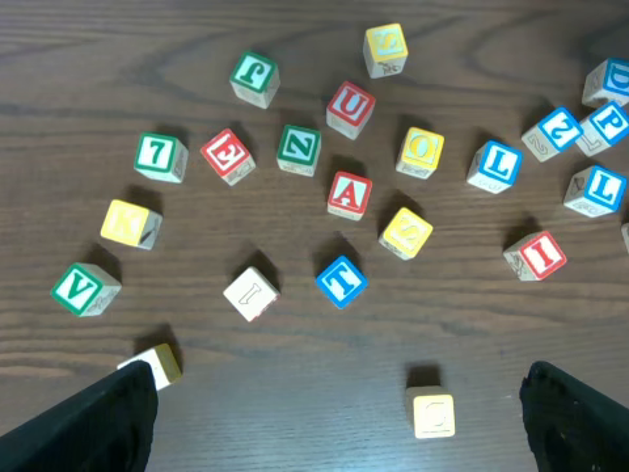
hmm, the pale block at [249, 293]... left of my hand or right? left
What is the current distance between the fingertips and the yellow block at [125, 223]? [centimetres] 28.5 cm
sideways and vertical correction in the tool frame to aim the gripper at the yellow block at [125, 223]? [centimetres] left by 16.2 cm, down by 6.2 cm
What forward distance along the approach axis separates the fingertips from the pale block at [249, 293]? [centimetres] 20.0 cm
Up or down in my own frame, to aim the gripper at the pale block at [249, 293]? down
